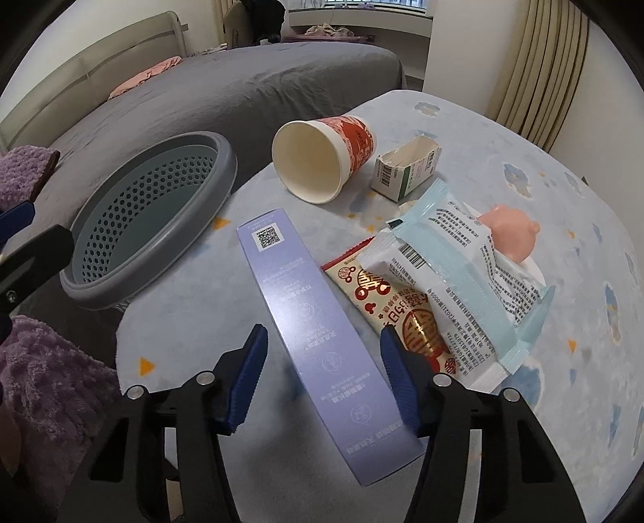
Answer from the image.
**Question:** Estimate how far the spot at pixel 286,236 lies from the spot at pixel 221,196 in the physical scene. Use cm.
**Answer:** roughly 11.2 cm

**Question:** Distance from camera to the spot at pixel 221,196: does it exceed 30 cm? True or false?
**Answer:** false

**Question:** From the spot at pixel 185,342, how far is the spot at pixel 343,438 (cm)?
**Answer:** roughly 12.2 cm

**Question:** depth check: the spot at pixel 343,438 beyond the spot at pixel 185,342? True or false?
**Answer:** false

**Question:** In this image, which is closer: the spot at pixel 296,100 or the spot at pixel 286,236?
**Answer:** the spot at pixel 286,236

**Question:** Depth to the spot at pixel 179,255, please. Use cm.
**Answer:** roughly 17.7 cm

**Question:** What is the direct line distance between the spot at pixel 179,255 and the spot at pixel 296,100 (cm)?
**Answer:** roughly 51.6 cm

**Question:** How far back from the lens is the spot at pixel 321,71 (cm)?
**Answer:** roughly 50.2 cm

